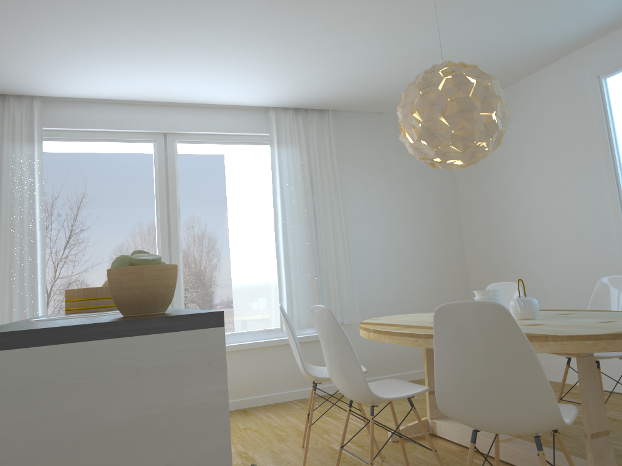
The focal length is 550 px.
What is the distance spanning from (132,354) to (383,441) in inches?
100

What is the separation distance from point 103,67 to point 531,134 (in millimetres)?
3658

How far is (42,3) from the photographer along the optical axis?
9.93ft

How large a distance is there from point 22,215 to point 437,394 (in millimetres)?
3590

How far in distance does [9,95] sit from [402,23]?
3.16 meters

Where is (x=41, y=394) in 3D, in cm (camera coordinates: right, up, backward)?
(-60, -36, -124)

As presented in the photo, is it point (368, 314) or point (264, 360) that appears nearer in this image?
point (264, 360)

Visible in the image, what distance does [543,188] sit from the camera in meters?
4.79

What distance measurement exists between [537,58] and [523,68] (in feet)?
0.63

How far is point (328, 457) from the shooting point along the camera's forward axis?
326 cm

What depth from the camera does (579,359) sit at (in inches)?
96.8

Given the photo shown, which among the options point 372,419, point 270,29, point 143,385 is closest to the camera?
point 143,385

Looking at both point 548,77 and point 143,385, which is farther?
point 548,77

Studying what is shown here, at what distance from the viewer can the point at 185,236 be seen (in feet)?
16.0

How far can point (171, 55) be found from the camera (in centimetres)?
384

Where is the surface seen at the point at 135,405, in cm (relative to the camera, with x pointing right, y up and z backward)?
(-41, -40, -131)

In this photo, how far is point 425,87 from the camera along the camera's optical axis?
2979 millimetres

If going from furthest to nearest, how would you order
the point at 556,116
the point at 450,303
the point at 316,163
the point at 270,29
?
the point at 316,163, the point at 556,116, the point at 270,29, the point at 450,303

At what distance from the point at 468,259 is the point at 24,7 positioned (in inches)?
181

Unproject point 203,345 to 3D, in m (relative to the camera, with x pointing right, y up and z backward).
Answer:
(-0.27, -0.28, -1.38)

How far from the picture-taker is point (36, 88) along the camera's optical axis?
4.23 metres

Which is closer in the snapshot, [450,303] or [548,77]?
[450,303]

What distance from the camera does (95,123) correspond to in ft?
15.2
